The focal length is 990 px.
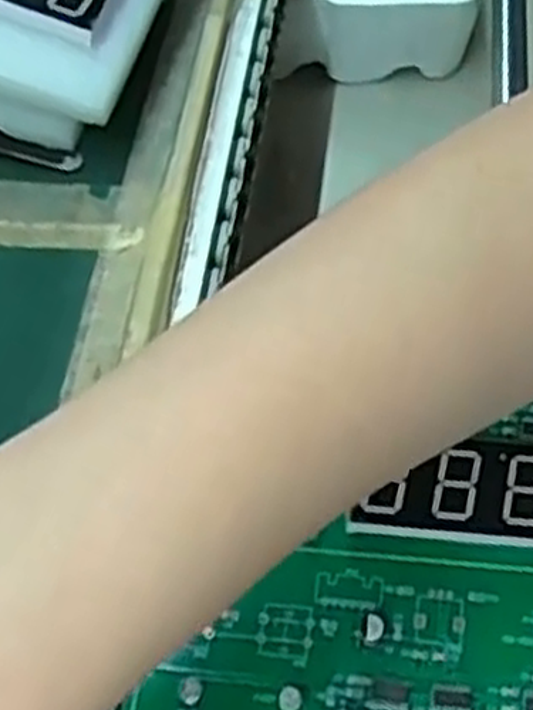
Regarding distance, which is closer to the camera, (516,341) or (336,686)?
(516,341)

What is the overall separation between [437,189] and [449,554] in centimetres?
12.4

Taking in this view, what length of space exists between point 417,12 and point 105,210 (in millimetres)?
211

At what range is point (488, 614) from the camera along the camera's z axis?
0.28 meters

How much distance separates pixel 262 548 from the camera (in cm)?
18.9

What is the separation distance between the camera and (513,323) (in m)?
0.21

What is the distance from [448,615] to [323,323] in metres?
0.12

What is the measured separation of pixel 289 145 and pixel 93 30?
0.18 m

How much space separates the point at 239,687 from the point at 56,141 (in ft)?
0.60

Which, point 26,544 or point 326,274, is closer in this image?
point 26,544

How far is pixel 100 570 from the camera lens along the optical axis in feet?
0.58

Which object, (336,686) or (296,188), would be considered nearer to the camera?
(336,686)

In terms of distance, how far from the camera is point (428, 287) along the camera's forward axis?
0.662 feet

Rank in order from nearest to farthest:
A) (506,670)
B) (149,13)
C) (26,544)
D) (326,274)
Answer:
(26,544) < (326,274) < (506,670) < (149,13)

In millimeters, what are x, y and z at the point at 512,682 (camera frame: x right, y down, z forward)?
(66, 86, 274)

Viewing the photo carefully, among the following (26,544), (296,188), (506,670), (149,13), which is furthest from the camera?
(296,188)

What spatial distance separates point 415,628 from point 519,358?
0.10 meters

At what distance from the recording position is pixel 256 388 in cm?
19.0

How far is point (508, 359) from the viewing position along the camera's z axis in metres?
0.21

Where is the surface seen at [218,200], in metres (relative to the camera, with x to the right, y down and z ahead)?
(-0.017, -0.054, 0.350)

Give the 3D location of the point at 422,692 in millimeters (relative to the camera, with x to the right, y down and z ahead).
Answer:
(42, 88, 275)

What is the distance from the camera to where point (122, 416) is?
18.8 cm

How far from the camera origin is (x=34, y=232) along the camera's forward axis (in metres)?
0.33
